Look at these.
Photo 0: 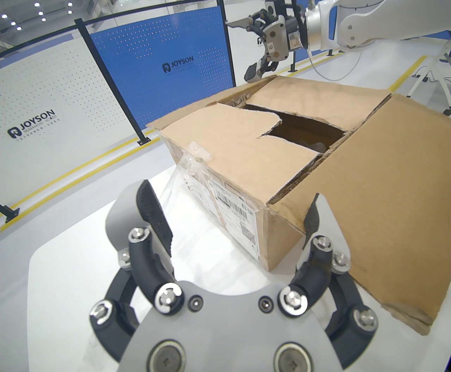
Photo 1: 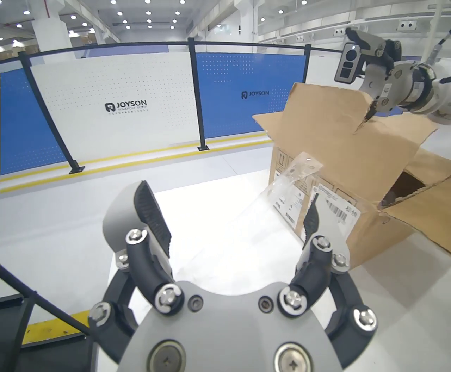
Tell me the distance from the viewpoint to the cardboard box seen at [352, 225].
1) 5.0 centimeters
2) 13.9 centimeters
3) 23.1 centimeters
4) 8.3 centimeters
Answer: 3)
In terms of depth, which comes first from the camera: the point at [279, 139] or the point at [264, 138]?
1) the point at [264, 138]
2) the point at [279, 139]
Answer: 2)
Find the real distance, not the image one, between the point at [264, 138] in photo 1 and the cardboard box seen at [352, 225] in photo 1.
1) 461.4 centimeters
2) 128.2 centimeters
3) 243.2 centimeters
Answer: 3)
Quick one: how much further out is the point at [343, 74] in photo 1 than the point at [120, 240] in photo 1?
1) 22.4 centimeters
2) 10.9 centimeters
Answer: 1)
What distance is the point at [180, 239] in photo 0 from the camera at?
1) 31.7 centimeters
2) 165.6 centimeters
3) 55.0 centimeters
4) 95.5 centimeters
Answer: 1)
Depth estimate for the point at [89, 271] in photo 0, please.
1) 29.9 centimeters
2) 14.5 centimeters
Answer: 1)
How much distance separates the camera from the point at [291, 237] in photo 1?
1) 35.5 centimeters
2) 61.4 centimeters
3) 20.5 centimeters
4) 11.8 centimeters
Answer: 1)
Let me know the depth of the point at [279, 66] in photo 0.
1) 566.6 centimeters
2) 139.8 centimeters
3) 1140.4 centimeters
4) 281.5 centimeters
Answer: 4)
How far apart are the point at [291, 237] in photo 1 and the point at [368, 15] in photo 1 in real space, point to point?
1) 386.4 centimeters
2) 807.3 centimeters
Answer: 2)
